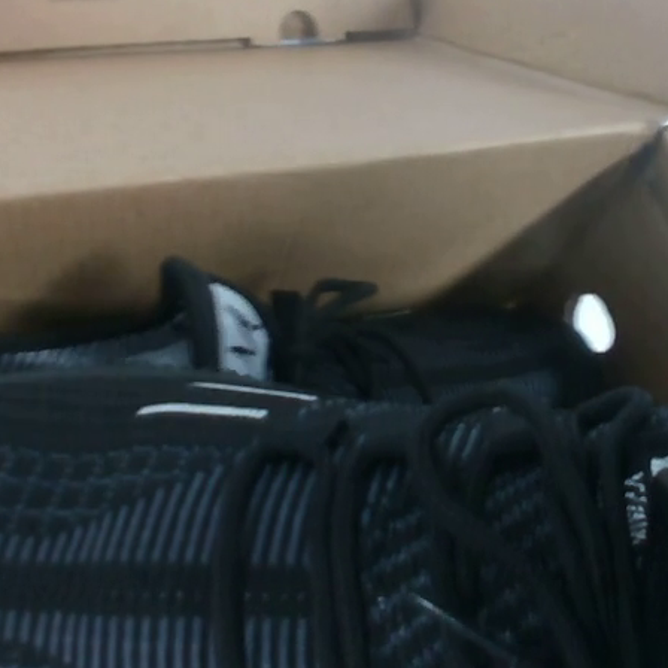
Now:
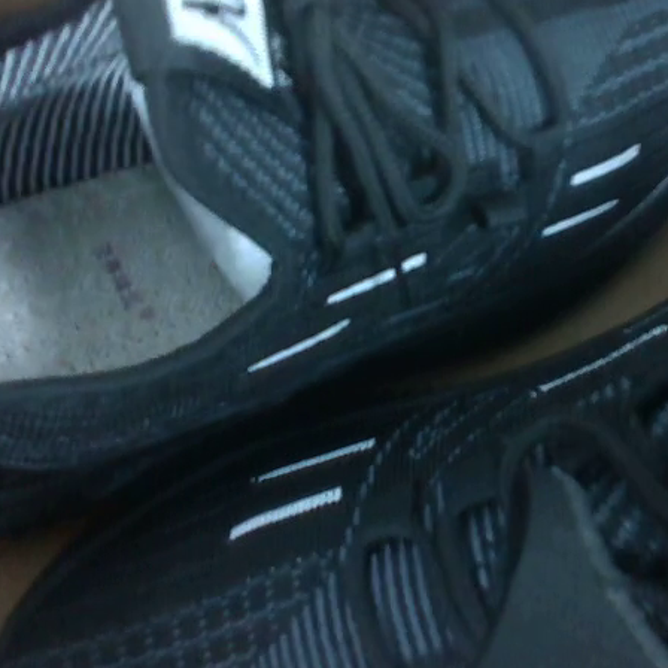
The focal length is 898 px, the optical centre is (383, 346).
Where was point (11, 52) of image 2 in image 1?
[97, 344]
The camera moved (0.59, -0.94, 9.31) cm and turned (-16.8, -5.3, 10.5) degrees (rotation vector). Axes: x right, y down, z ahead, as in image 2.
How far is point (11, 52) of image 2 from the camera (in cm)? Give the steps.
In image 1: (97, 344)
Lens distortion: small
With the camera's turn undone = (97, 344) rotated by (16.8, 5.3, -10.5) degrees = (158, 124)
Disparity in x = 158 - 11 = 147 px
Pixels from centre = 158 - 383 = -225 px
Depth = (focal length × move right - pixels from centre × move ahead) / disparity = (898 × 0.59 - (-225) × 9.31) / 147 = (529.82 - (-2094.75)) / 147 = 2624.57 / 147 = 17.9 cm
